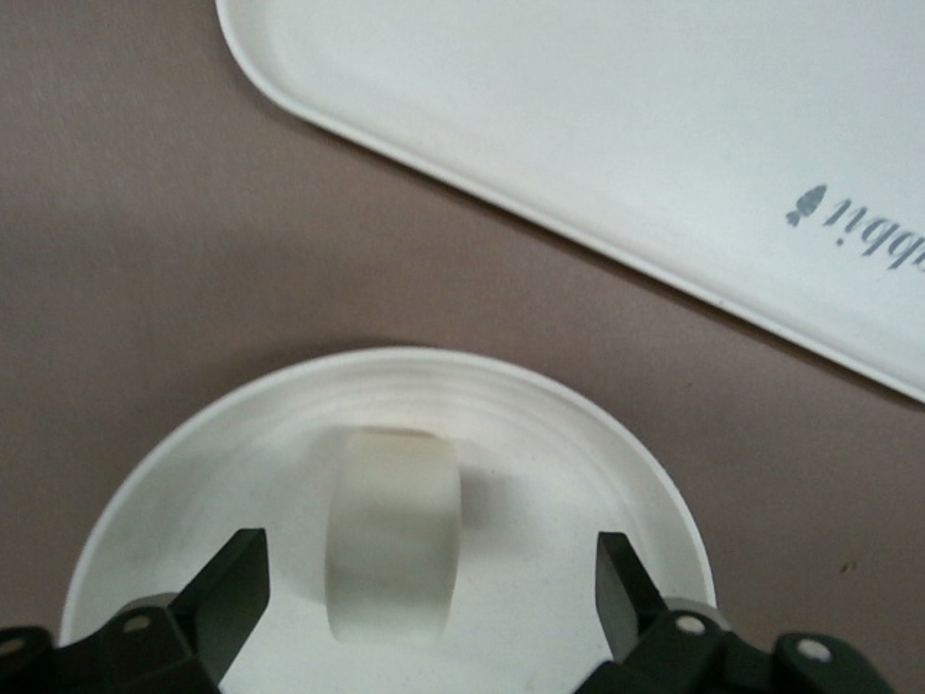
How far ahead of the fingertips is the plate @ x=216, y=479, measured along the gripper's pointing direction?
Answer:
0.006 meters
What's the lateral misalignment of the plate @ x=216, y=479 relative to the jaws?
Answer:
Left: 0.066 meters
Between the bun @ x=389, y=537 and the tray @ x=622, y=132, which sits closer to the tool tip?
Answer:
The bun
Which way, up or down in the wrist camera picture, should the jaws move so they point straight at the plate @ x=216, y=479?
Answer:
Up
